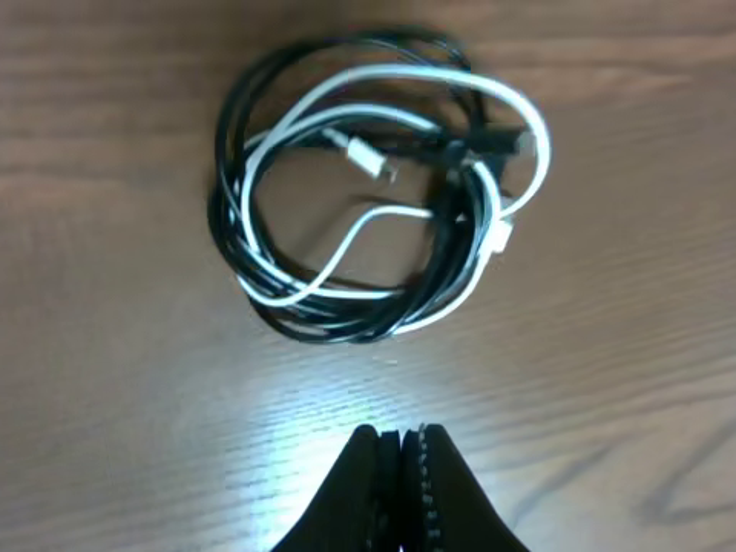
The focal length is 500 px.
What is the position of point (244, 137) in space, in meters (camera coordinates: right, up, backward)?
(-0.054, 0.062, -0.225)

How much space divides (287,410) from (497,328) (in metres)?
0.11

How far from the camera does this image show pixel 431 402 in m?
0.24

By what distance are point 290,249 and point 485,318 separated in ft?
0.33

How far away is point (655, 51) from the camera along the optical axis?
248mm

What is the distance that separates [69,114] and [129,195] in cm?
4.1

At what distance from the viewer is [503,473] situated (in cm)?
25.0

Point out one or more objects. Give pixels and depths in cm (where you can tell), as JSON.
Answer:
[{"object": "black cable", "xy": [235, 230]}, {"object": "wooden table", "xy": [704, 307], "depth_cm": 26.0}, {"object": "white cable", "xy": [531, 117]}]

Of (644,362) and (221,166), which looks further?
(644,362)

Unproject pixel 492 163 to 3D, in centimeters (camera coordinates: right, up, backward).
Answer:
(5.5, 5.0, -21.6)

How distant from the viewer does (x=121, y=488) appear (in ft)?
0.75

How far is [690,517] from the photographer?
266 millimetres

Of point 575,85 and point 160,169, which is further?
point 575,85

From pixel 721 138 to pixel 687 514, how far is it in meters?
0.21

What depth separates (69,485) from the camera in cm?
22.5

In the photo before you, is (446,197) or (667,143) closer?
(446,197)

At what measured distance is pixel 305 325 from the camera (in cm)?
22.9

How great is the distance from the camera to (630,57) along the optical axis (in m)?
0.25
